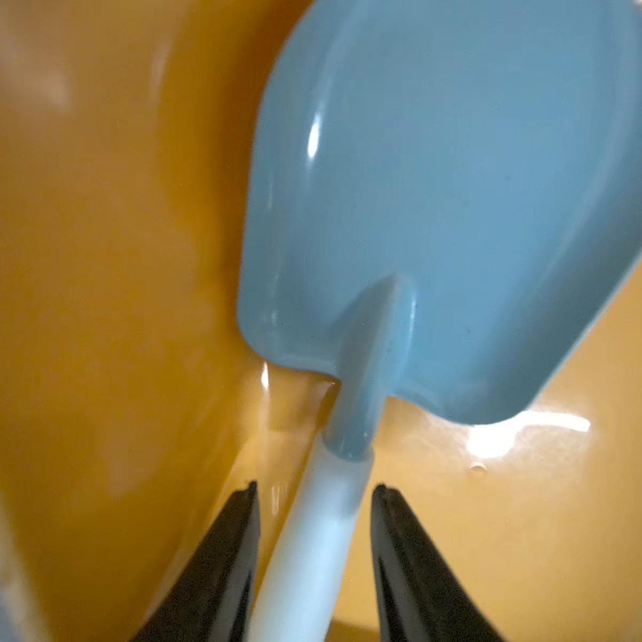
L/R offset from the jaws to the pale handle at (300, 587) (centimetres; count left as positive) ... +0.2
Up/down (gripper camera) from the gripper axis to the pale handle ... down
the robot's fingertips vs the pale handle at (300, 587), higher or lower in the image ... higher
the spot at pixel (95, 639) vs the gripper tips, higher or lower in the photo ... lower
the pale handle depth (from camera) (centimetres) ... 9.9
